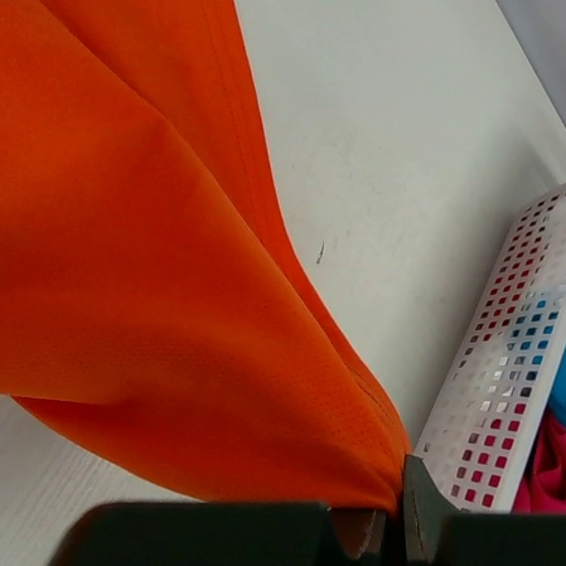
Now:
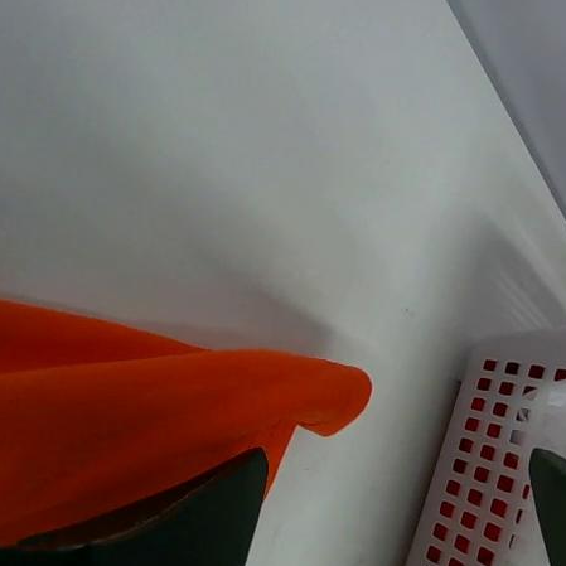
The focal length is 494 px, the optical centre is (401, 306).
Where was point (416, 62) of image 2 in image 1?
out of view
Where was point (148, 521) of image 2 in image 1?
on the gripper
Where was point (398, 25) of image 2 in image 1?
out of view
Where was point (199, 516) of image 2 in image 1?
on the gripper
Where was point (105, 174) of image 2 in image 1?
out of view
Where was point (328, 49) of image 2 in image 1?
out of view
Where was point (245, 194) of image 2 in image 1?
out of view
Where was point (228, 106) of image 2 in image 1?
out of view
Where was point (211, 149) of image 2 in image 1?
out of view
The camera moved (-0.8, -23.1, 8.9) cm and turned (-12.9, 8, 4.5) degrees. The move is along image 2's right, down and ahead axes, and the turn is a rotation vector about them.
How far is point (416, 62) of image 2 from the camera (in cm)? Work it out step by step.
Same point in image 1: out of view, so can't triangulate
Estimated depth ≈ 21.8 cm
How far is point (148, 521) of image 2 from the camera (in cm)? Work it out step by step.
Same point in image 1: it moves with the camera, so can't triangulate
Estimated depth ≈ 8.1 cm
